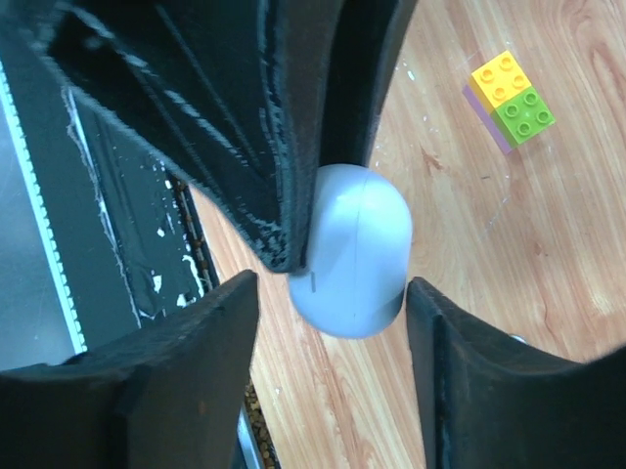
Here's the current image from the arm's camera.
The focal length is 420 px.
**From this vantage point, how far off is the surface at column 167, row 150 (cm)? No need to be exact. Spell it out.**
eleven centimetres

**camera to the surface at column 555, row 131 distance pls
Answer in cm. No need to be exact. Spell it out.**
thirty-two centimetres

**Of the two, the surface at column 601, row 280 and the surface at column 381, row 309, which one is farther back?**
the surface at column 601, row 280

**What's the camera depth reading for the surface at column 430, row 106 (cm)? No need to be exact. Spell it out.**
thirty-four centimetres

